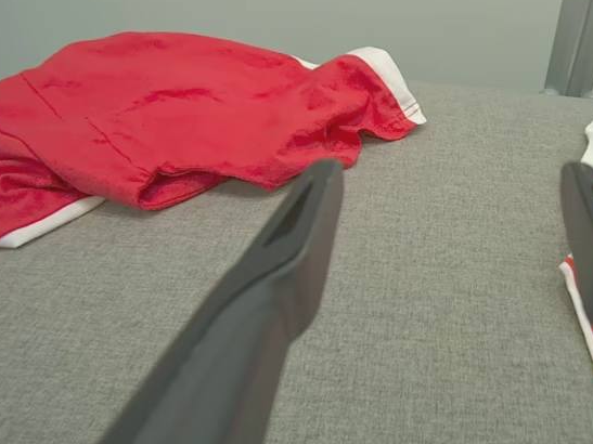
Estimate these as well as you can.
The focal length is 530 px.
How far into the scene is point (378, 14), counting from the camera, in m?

0.716

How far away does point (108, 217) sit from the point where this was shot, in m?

0.325

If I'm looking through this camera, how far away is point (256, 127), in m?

0.346

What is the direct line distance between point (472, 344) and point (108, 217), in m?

0.209

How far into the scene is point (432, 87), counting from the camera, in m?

0.443

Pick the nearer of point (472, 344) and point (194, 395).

point (194, 395)

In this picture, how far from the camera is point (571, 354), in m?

0.220

